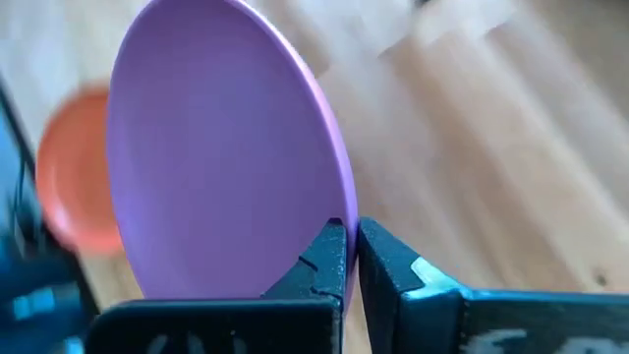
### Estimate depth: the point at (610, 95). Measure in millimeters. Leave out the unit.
281

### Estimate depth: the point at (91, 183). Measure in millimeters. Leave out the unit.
400

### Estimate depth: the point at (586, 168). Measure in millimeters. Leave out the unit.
283

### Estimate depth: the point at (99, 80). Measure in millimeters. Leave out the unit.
412

